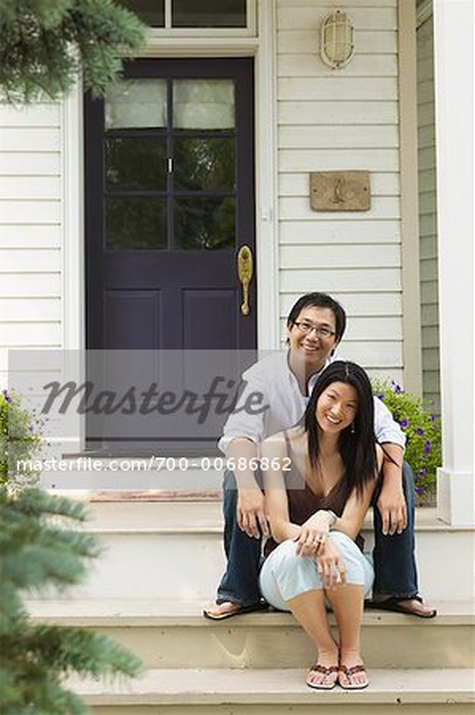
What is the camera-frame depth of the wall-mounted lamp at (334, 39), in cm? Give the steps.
Edges: (337, 9), (336, 69)
Actual size across the view: about 29.5 cm
Size in pixels = sqrt((337 - 336)^2 + (69 - 9)^2) = 60 px
Focal length: about 1000 px
Depth = focal length * actual size / size in pixels = 1000 * 29.5 / 60 = 491.7 cm
